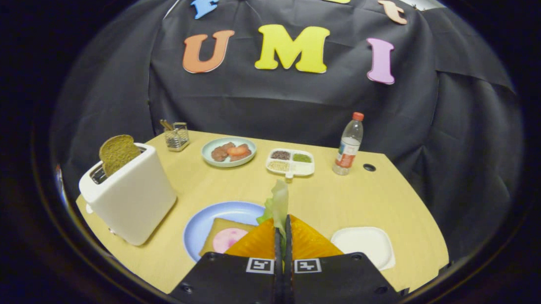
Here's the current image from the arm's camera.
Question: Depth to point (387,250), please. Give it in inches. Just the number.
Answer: 7.6

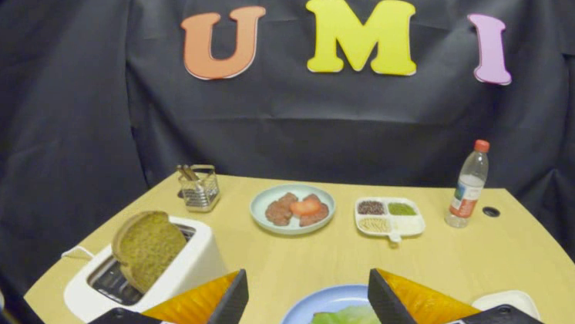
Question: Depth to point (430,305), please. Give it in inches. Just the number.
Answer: 3.2

